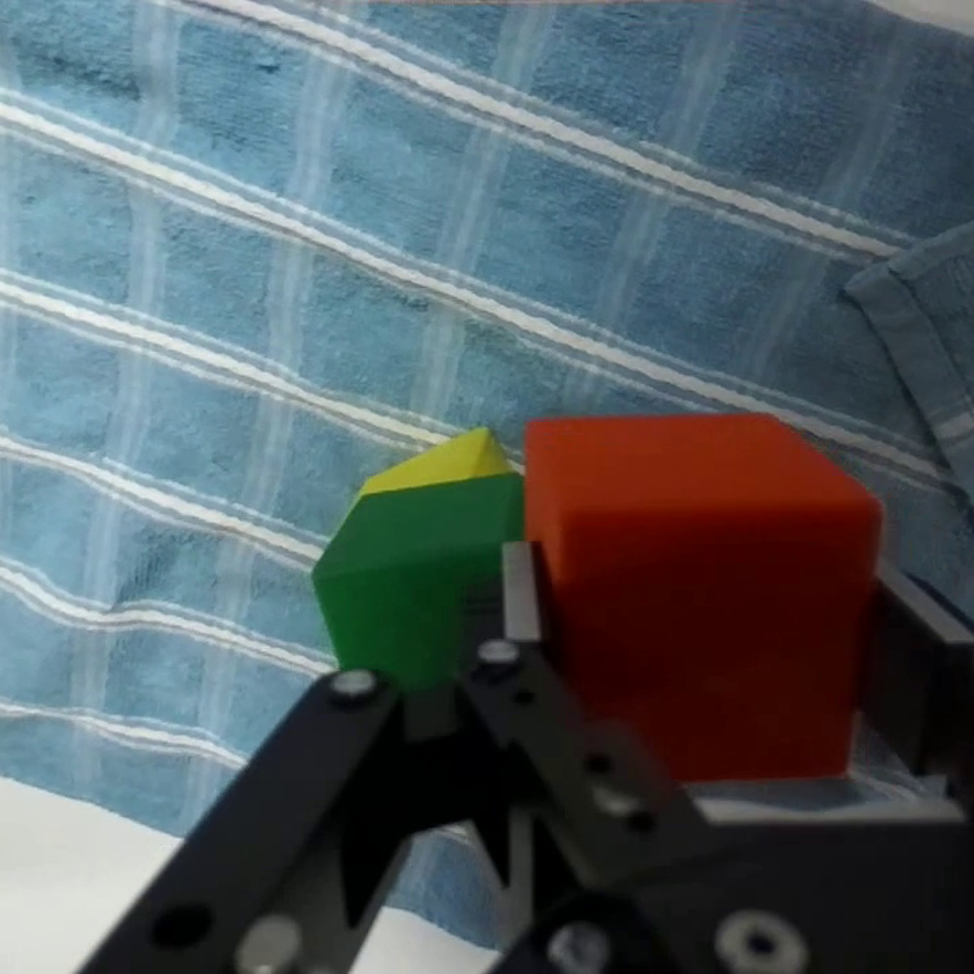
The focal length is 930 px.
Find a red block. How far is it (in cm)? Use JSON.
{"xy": [702, 529], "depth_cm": 13.8}
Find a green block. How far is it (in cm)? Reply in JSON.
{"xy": [414, 549], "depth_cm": 22.9}
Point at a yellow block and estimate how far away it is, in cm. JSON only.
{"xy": [468, 457], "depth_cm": 29.3}
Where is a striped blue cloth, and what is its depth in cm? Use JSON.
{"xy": [114, 259], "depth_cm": 30.4}
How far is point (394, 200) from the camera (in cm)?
28.1
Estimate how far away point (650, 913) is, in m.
0.074
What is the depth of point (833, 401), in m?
0.292
